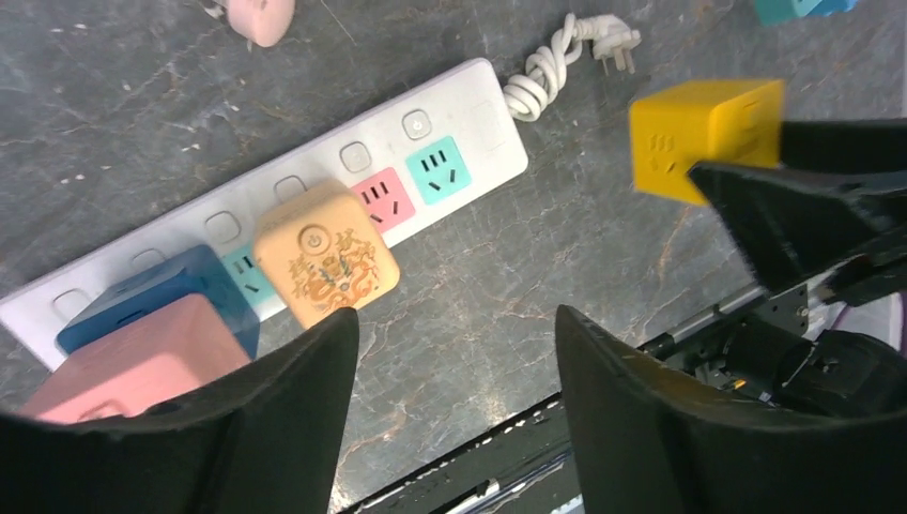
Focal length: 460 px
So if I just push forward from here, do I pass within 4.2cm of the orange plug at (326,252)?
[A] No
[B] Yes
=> A
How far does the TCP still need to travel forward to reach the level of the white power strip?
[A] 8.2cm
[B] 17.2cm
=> B
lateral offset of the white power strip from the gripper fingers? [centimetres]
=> Right 1.0cm.
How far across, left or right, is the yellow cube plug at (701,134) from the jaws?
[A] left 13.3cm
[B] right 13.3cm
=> B
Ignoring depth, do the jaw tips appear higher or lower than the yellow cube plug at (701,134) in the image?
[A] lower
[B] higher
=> A
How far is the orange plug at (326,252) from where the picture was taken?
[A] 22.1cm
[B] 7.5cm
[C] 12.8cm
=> A
